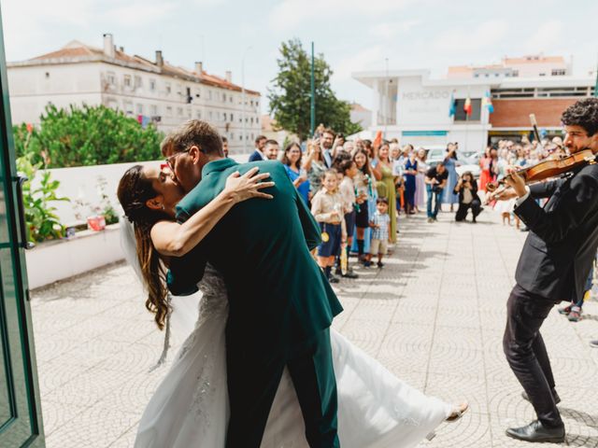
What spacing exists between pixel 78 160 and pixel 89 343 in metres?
10.1

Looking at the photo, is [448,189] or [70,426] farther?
[448,189]

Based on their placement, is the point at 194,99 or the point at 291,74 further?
the point at 194,99

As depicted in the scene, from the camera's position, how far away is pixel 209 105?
242 ft

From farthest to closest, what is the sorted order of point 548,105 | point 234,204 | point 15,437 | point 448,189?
point 548,105 > point 448,189 > point 15,437 > point 234,204

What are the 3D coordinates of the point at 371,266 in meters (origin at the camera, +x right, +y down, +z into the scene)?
(1.19, 0.70, 8.11)

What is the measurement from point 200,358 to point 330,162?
6.84 meters

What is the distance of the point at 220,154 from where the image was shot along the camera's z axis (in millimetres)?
2174

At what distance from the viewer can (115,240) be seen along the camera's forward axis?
8141 mm

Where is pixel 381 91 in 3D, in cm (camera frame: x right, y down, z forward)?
(824, -1318, 4916)

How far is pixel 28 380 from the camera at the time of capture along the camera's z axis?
2520 mm

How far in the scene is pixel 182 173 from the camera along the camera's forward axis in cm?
210

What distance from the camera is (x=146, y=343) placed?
4.80 m

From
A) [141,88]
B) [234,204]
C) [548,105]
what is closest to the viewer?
[234,204]

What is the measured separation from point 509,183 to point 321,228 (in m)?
4.04

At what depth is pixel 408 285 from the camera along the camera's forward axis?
6957mm

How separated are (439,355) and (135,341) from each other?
9.61ft

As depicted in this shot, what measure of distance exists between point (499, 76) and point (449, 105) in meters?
36.8

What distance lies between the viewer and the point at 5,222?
237 centimetres

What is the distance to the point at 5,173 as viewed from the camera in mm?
2354

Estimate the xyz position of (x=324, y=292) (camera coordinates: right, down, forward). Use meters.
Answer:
(0.11, 0.29, 2.08)

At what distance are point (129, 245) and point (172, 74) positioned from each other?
66.1 m
